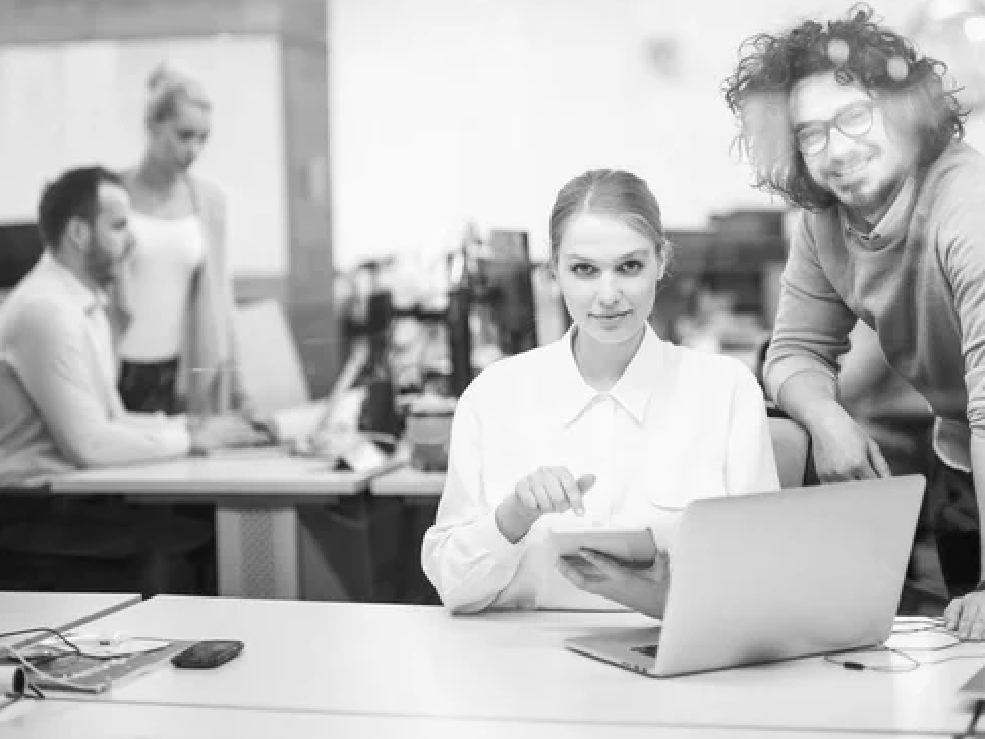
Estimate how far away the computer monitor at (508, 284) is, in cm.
426.6
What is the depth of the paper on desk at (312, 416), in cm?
495.1
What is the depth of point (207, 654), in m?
2.297
